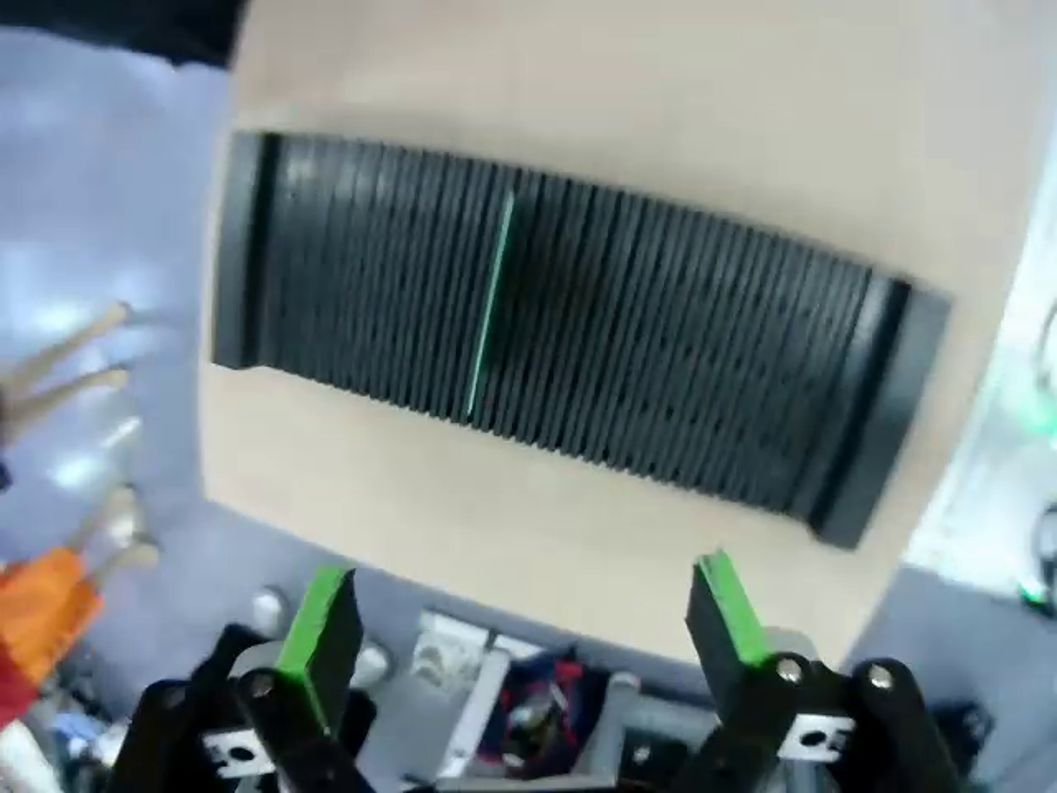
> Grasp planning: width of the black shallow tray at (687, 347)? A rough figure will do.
17 cm wide.
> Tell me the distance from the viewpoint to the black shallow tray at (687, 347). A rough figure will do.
Close to 36 cm.
